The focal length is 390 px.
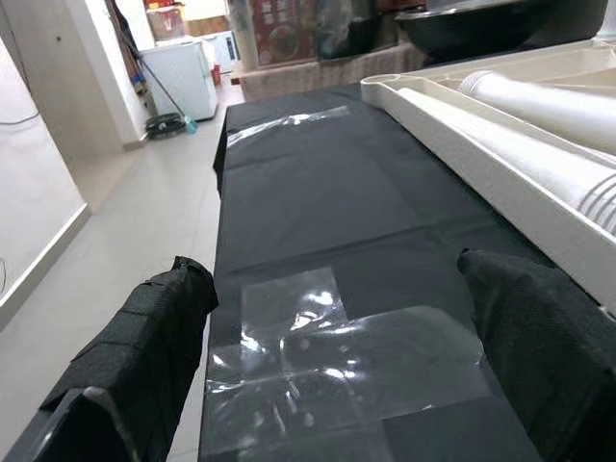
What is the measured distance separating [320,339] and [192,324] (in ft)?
0.359

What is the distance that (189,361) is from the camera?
8.7 cm

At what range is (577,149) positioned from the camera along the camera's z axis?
0.763ft

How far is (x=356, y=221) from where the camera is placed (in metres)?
0.281

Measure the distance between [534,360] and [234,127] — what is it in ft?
1.833

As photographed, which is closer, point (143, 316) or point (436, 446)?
point (143, 316)

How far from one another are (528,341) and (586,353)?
15 mm

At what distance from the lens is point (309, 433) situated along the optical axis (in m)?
0.148

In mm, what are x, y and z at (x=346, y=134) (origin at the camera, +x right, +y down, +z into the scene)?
(39, -113, 458)

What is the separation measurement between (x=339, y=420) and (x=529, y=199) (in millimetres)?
165

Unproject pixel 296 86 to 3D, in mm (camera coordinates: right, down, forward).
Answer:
(-51, -439, 1187)

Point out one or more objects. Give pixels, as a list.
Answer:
- clear plastic bag [328, 375]

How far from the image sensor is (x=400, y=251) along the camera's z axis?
9.48 inches

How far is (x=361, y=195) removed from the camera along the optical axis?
31.5cm

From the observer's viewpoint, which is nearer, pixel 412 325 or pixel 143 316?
pixel 143 316

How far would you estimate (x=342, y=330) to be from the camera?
0.628ft

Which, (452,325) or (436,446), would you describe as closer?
(436,446)

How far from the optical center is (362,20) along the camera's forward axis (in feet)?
3.832
